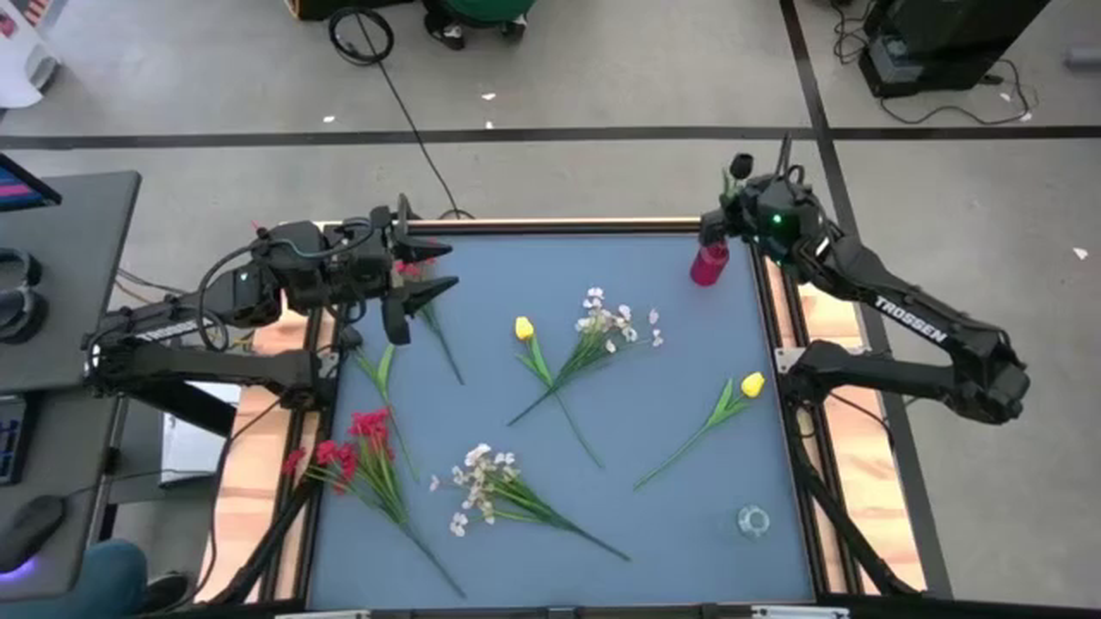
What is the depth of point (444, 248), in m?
0.740
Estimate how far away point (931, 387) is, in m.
0.755
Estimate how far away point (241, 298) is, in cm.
65.4
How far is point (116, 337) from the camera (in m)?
0.668
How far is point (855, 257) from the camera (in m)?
0.729
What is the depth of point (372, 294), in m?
0.700
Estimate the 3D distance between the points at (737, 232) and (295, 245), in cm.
64.6
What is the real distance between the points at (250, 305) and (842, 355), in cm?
87.4
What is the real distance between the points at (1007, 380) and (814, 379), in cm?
26.8
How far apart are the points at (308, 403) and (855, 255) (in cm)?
88.6
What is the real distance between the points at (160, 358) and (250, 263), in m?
0.241
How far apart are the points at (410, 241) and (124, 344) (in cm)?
37.1
